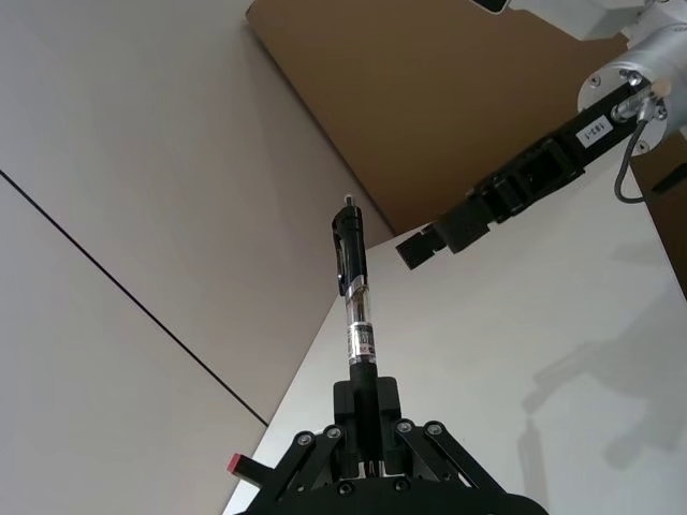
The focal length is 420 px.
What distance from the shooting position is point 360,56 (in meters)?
0.762

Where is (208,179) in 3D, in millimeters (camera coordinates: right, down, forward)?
(-214, -128, 676)

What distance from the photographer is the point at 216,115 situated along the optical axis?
28.40 inches

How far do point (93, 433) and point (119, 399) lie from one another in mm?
43

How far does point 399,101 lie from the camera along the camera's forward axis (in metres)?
0.789

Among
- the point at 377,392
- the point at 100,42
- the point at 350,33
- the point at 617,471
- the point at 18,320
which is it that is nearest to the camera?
the point at 377,392

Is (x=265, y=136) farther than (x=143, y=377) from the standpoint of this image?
Yes

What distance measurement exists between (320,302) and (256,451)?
0.285 metres

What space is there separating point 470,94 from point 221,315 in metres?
0.553

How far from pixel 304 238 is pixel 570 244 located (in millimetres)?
460

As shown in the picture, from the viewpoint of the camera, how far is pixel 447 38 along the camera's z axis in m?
0.681

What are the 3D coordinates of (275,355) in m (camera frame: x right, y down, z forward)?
(-0.108, 0.155, 0.680)

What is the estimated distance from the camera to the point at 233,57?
2.572 ft

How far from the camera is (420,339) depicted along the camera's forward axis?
0.526 metres

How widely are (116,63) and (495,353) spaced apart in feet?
2.081

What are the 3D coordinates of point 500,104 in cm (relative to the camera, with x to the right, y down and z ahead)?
(27.0, -26.5, 71.7)

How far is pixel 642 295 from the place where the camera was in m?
0.380

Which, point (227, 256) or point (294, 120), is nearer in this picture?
point (227, 256)

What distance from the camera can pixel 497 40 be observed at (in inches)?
25.65

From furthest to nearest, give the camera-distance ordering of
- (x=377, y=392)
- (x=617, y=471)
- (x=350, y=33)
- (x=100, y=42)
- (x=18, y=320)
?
(x=350, y=33) > (x=100, y=42) > (x=18, y=320) > (x=617, y=471) > (x=377, y=392)

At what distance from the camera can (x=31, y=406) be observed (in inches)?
16.80

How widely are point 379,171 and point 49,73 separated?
0.600m

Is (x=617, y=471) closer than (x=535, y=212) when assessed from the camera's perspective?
Yes
